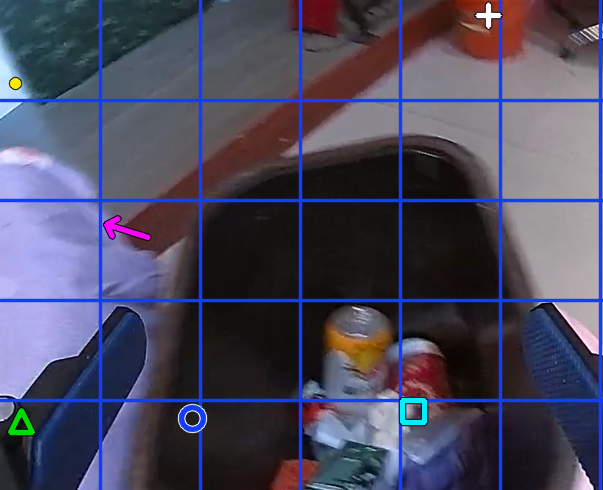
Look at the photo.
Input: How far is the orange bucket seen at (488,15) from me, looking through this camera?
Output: Its depth is about 1317 millimeters.
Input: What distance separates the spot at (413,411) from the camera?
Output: About 388 millimeters from the camera.
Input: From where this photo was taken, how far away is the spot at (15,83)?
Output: The depth is 2236 millimeters.
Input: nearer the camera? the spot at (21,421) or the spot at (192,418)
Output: The spot at (21,421) is closest.
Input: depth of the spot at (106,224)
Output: Around 388 millimeters.
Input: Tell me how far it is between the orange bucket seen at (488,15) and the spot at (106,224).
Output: Approximately 1409 millimeters.
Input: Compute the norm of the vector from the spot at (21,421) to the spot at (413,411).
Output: Roughly 367 millimeters in a straight line.
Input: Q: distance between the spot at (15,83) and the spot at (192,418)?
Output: ~2719 millimeters
